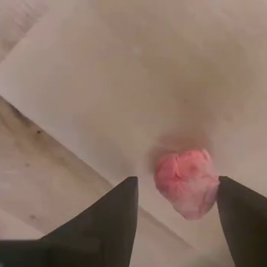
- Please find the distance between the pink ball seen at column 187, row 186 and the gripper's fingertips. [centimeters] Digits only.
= 0.3
